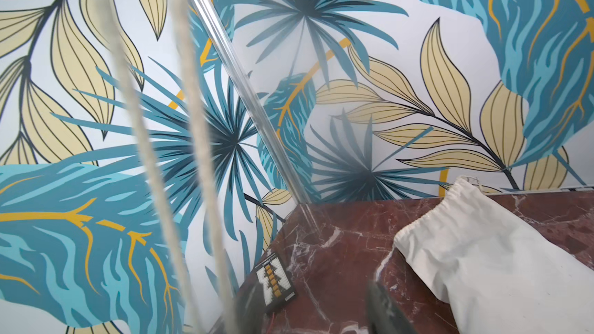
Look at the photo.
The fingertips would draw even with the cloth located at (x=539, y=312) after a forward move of 0.080 metres.
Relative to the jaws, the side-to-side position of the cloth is 0.228 metres to the right.
